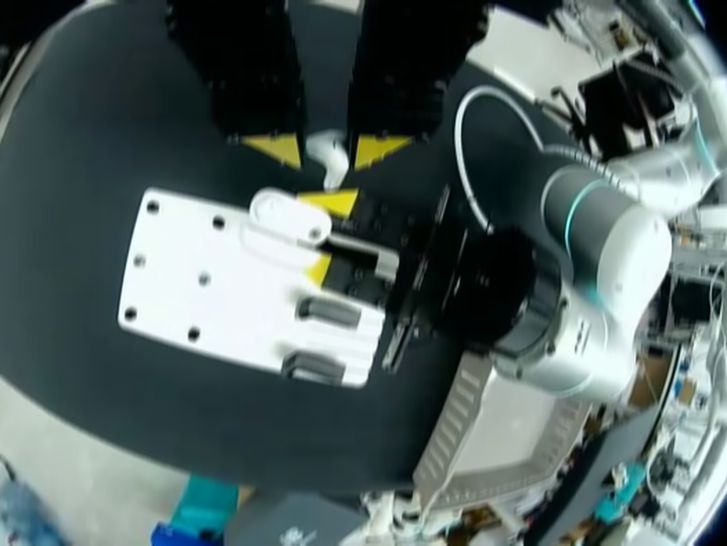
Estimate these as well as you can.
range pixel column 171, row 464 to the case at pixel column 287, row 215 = 37.1 cm
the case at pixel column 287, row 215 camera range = 16.2 cm
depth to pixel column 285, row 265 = 15.9 cm
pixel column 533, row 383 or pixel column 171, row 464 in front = pixel column 533, row 383
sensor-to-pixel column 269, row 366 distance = 29.3 cm
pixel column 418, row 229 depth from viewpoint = 19.2 cm
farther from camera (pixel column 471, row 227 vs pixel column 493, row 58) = pixel column 493, row 58
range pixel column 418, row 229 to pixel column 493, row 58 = 184.2 cm
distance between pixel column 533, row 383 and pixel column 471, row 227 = 22.7 cm
